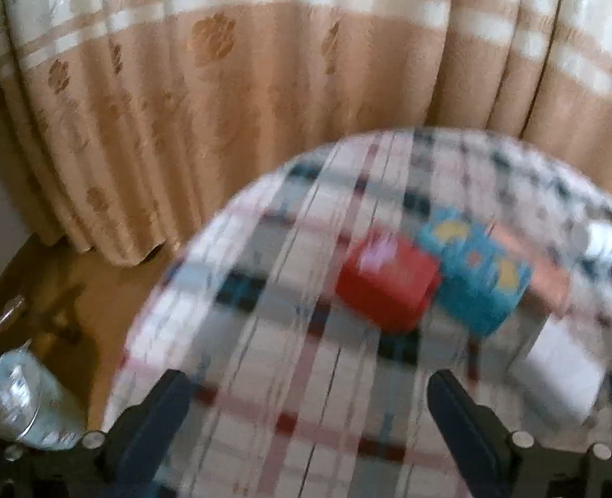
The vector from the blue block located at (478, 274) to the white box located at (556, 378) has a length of 68 millimeters.
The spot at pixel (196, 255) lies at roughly 167 millimeters from the camera.
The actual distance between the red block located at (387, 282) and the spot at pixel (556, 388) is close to 102 millimeters.
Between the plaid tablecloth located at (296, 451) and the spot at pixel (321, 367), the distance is 39 millimeters.
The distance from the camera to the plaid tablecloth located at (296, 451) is 106 millimeters.
